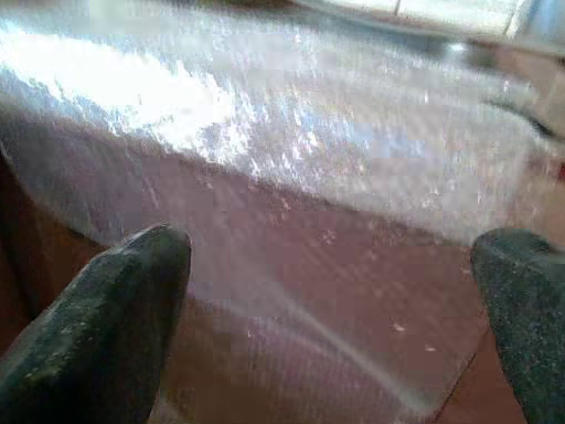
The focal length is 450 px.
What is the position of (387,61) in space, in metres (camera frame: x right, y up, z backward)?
(0.084, 0.121, -0.360)

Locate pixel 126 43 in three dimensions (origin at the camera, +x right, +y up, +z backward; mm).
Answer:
(-121, 130, -353)

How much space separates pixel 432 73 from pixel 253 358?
0.373m

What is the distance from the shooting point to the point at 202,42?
35.2 cm

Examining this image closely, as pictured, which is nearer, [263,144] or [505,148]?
[505,148]

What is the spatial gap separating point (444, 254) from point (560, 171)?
0.302 feet

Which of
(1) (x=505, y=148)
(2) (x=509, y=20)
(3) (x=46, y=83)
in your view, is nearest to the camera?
(1) (x=505, y=148)

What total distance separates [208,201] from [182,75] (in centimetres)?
10.7

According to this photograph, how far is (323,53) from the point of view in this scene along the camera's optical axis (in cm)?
35.8

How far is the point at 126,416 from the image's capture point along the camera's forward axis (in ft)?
0.226

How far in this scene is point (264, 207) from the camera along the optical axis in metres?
0.365

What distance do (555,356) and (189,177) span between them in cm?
33.9

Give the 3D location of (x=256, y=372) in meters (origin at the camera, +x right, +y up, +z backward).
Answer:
(-0.033, -0.199, -0.552)

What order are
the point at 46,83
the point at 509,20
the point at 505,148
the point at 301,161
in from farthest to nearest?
1. the point at 509,20
2. the point at 46,83
3. the point at 301,161
4. the point at 505,148

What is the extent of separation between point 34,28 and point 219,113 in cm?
17.4

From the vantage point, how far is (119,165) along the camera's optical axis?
1.355 ft

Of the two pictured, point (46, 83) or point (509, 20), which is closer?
point (46, 83)

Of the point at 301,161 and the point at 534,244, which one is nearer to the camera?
the point at 534,244

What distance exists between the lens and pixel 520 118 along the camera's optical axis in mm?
299

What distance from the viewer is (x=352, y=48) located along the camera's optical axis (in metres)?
0.374

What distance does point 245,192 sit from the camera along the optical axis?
1.187 feet

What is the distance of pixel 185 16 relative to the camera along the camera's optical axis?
407 millimetres
